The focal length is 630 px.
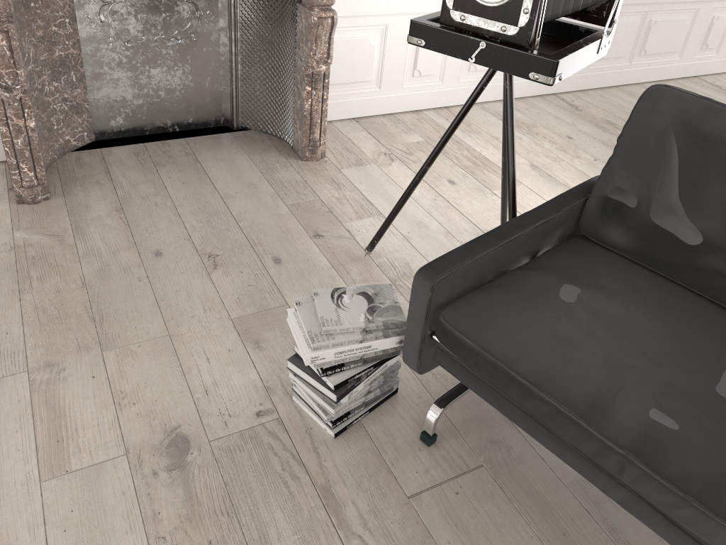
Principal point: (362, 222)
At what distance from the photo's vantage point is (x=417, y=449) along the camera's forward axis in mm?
1838

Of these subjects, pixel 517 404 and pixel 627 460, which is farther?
pixel 517 404

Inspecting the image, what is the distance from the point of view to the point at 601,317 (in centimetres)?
161

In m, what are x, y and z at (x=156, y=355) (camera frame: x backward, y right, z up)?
(-2.06, -0.68, -0.44)

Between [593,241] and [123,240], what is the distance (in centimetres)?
182

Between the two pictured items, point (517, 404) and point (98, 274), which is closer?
point (517, 404)

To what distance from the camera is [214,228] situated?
8.89ft

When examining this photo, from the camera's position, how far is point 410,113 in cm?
402

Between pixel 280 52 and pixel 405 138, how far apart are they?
887 millimetres

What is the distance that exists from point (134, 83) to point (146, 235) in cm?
104

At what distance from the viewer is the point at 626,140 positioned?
6.25 feet

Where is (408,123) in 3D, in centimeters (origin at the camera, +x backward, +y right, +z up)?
(-387, 28, 61)

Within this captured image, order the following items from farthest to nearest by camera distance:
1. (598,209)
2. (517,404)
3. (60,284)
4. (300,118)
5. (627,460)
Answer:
(300,118), (60,284), (598,209), (517,404), (627,460)

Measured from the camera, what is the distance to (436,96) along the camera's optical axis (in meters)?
4.06

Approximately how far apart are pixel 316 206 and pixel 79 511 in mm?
1657

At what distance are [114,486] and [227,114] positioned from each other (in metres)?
2.32

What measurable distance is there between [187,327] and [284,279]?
0.43 m

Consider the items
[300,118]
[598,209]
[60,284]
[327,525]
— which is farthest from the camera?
[300,118]

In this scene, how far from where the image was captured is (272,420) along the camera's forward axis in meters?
1.88

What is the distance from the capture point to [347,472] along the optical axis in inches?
69.0

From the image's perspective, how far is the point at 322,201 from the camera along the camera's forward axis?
298cm

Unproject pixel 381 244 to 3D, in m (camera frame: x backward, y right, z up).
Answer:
(-2.72, 0.08, -0.10)

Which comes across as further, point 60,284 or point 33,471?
point 60,284
